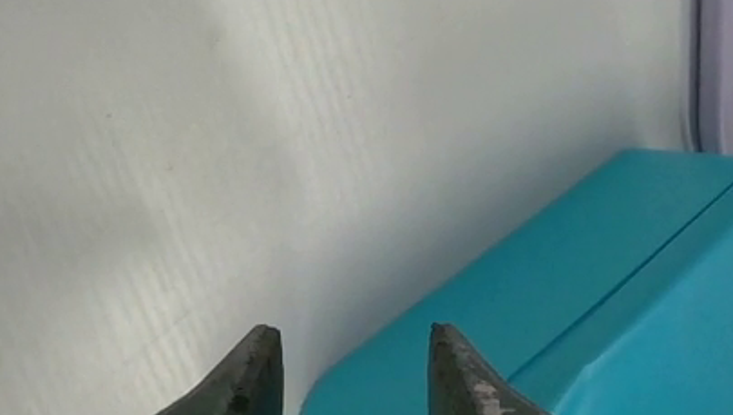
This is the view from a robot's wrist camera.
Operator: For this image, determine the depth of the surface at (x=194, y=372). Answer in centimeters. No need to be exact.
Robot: 20
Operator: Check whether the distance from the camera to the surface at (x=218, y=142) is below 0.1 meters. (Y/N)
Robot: N
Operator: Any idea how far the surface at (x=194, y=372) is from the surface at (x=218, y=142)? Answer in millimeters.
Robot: 60
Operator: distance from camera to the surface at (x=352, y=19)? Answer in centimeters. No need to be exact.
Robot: 22
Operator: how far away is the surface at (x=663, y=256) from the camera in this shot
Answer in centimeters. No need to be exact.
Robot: 23
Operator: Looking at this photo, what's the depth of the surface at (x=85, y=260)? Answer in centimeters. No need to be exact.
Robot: 18
